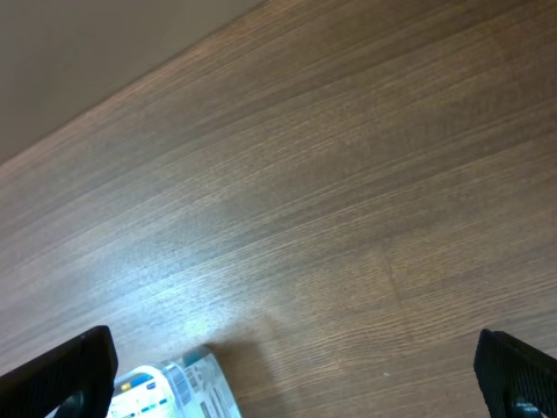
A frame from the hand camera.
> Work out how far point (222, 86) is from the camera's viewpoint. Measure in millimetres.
420
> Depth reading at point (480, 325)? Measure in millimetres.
319
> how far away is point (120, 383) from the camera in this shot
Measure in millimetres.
355
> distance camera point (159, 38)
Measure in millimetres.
404
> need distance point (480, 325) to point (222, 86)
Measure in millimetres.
353
